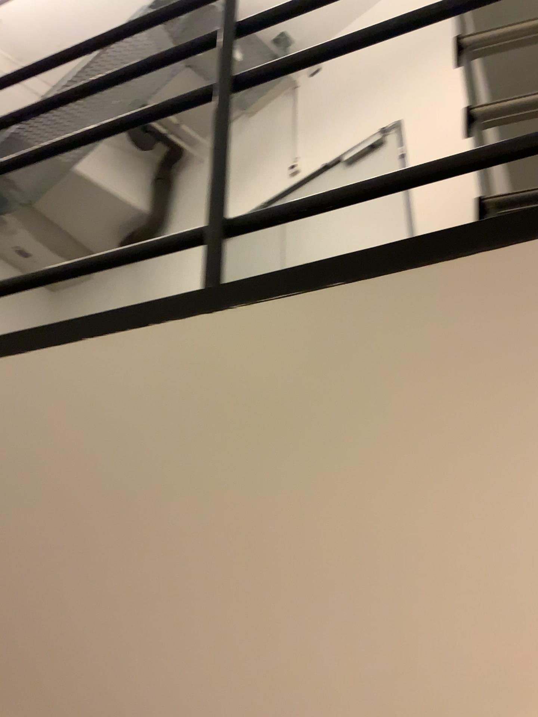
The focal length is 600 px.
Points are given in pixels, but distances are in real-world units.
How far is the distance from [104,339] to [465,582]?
66cm

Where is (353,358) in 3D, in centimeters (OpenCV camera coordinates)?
(11, 1, 79)

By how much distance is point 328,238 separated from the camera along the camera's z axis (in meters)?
3.67

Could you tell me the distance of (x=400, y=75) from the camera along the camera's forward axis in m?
3.78

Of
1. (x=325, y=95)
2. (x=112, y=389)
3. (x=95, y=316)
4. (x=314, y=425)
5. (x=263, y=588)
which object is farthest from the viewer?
(x=325, y=95)

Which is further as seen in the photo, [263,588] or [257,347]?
[257,347]

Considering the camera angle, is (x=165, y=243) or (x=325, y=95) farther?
(x=325, y=95)

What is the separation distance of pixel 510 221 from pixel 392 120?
3135mm

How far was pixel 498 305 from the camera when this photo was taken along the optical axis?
0.74 m

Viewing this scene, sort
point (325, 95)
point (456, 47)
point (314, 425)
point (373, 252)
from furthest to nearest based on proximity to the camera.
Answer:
point (325, 95) → point (456, 47) → point (373, 252) → point (314, 425)

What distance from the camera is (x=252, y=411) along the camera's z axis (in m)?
0.81

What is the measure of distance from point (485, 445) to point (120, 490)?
48 cm

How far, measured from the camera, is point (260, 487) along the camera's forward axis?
75cm

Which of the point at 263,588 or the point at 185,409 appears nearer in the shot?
the point at 263,588

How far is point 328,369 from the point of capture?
0.79 metres

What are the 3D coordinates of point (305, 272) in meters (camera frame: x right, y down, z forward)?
(0.06, -0.12, 0.89)

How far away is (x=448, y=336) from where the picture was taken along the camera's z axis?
0.75 metres

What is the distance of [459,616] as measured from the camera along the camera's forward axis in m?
0.60

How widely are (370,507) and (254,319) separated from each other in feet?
1.06

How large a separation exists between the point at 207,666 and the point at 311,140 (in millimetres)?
4058

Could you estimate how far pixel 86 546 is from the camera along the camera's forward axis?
812 mm

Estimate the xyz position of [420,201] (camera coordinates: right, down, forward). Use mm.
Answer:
(848, -832, 3334)

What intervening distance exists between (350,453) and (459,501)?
0.45ft
